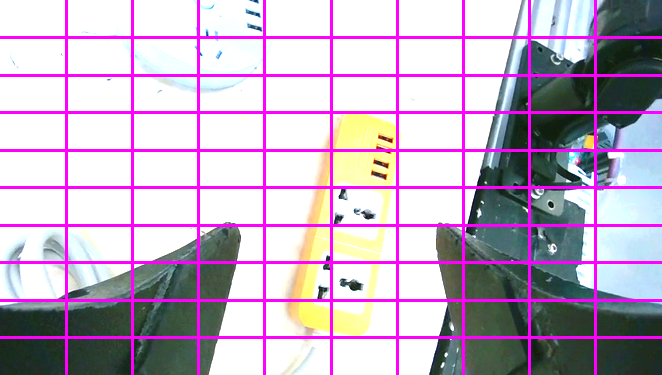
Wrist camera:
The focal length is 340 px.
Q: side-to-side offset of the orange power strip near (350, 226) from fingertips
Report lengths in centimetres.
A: right by 0.9 cm
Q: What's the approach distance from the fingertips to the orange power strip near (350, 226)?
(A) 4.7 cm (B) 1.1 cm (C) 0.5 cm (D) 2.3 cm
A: (A) 4.7 cm
